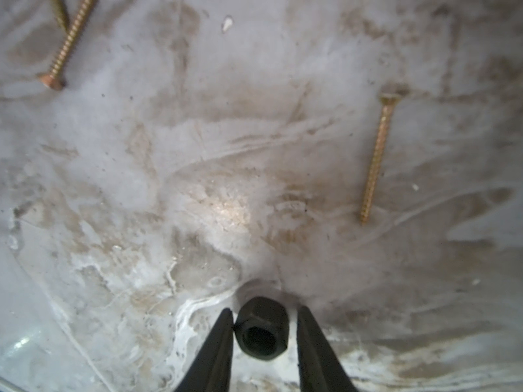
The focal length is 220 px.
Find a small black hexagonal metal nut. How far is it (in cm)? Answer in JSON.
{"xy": [262, 323], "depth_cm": 8.8}
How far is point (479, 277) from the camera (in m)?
0.076
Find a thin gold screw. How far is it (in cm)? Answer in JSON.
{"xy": [51, 79], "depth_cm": 8.1}
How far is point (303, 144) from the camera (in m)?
0.074
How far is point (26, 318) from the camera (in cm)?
13.8
